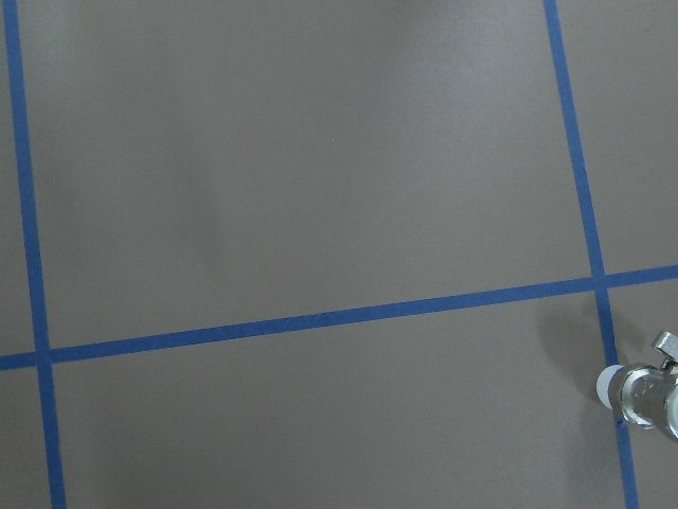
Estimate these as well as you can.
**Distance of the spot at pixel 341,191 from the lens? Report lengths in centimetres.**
Approx. 35.7 centimetres.

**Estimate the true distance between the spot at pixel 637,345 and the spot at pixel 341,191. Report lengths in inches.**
Approx. 9.7 inches.

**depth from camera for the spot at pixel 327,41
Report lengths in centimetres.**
Approx. 36.2 centimetres.

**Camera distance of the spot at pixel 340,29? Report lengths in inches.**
Approx. 14.3 inches.

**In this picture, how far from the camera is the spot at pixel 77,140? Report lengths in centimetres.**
Approx. 35.0 centimetres.

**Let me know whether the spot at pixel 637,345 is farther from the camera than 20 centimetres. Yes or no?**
Yes.

